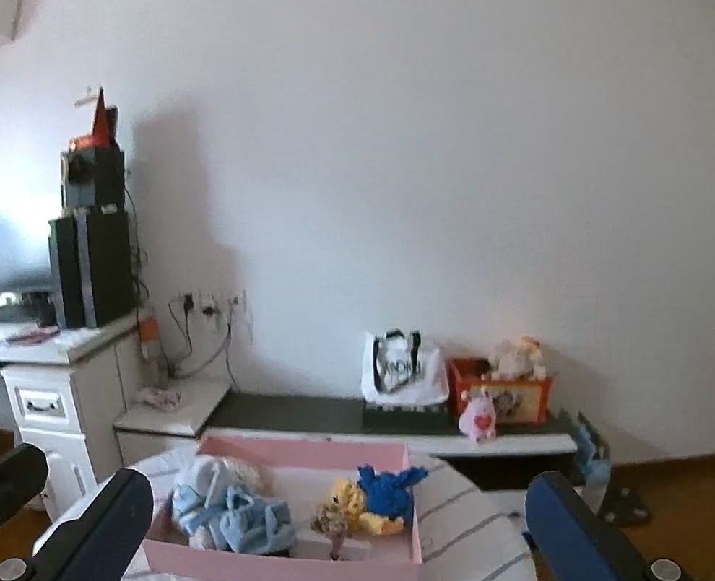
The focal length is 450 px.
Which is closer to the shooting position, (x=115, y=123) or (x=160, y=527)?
(x=160, y=527)

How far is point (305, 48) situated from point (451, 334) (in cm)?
122.6

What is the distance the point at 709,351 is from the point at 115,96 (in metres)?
2.895

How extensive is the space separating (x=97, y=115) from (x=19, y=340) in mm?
880

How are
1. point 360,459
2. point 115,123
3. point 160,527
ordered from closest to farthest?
point 160,527
point 360,459
point 115,123

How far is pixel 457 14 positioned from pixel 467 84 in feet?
1.040

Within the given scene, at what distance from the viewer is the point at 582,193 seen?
155.8 cm

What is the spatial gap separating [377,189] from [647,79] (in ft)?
4.349

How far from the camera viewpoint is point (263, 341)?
1.660 meters

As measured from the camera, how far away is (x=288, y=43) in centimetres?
152.2

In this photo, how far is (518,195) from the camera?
1568 mm

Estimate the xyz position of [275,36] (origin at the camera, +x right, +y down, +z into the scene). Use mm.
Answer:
(-300, -1004, 1518)

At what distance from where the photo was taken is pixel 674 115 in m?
1.489

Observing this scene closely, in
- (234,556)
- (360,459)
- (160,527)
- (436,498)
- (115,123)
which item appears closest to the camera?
(234,556)

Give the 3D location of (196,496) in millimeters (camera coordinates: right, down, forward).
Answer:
(-177, 225, 430)

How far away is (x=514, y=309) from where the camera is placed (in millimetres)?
1622

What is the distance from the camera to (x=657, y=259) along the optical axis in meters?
1.578

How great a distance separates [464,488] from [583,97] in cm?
161.5

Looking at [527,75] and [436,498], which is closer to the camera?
[436,498]

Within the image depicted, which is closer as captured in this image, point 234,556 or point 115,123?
point 234,556

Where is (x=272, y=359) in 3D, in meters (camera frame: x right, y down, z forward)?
(-0.324, 0.259, 1.668)

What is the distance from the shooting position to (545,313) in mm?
1620

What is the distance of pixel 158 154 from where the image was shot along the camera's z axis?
62.23 inches
